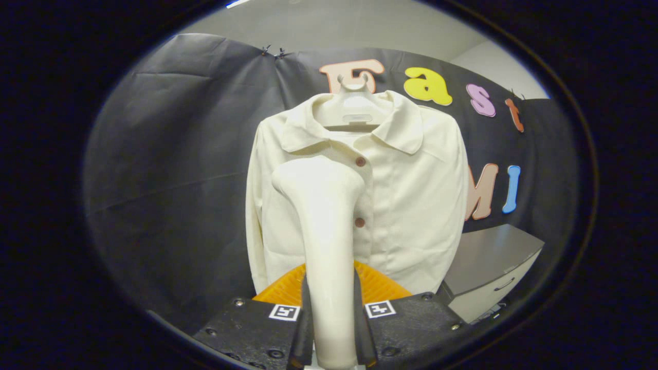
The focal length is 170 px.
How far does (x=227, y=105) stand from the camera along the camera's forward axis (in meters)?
0.40

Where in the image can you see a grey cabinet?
[488, 266]

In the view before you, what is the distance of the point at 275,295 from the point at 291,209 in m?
0.19

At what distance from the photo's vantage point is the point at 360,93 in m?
0.25

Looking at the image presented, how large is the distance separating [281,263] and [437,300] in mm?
277

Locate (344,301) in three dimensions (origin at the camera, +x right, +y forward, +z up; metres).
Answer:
(0.007, 0.087, -0.083)

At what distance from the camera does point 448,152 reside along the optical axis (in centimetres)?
22.2

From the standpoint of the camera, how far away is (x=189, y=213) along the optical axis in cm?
31.9

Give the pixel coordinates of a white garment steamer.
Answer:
(324, 216)

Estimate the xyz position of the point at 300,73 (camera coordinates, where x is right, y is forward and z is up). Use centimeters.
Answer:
(-14.3, 55.4, 60.1)

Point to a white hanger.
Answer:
[353, 110]

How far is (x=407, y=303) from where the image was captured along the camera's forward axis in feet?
0.20

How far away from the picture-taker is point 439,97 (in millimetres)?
502

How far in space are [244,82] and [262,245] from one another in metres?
0.63

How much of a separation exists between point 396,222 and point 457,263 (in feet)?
0.95

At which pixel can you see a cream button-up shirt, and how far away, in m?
[411, 205], 0.234 m

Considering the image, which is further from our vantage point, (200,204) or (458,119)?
(458,119)

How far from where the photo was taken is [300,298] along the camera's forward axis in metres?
0.08

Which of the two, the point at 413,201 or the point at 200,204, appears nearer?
the point at 413,201

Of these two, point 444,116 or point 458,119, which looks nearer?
point 444,116

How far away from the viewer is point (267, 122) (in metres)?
0.30
